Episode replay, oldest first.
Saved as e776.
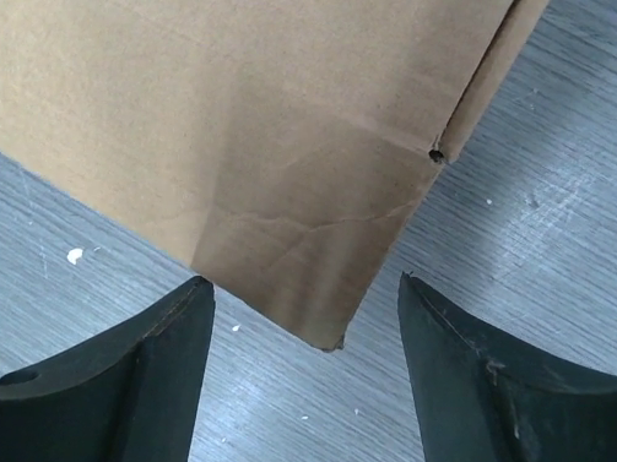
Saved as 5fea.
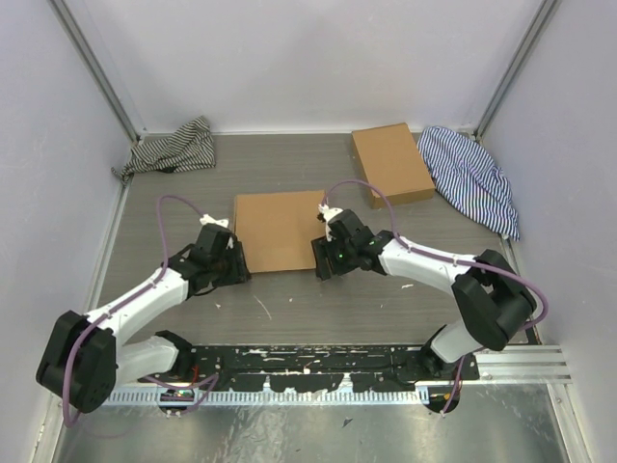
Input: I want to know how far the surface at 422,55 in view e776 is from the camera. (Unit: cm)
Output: 10.6 centimetres or so.
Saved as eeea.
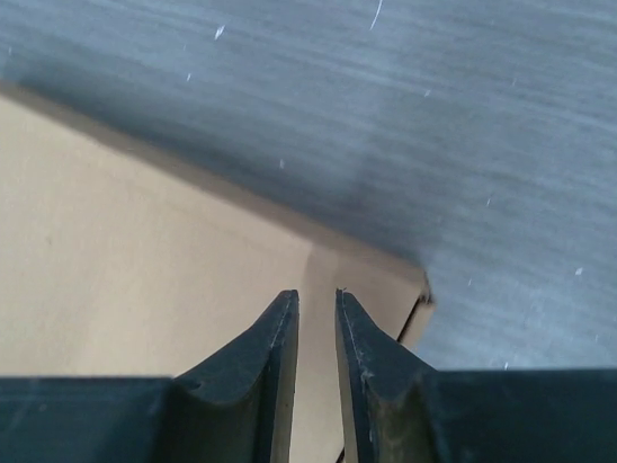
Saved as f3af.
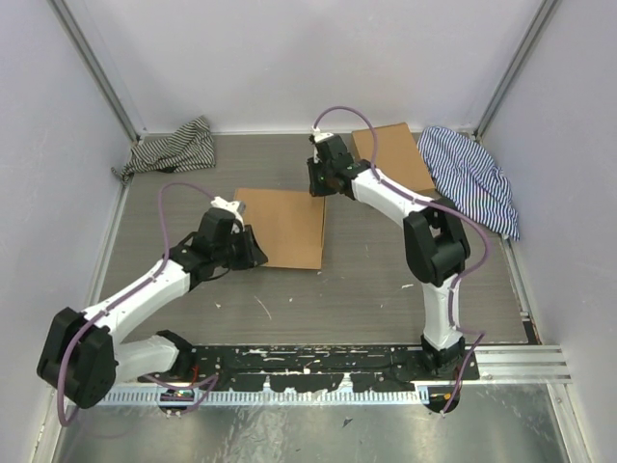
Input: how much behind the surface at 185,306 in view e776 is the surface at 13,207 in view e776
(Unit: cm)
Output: Roughly 9.2 centimetres.
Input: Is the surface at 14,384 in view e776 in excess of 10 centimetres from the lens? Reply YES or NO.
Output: NO
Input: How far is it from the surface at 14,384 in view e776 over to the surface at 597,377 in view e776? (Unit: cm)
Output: roughly 8.6 centimetres
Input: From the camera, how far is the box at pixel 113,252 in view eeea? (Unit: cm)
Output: Roughly 20.1 centimetres.
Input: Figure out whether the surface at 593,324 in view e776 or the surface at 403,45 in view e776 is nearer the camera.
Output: The surface at 403,45 in view e776 is closer to the camera.
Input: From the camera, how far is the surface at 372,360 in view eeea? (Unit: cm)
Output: Roughly 8.6 centimetres from the viewpoint.
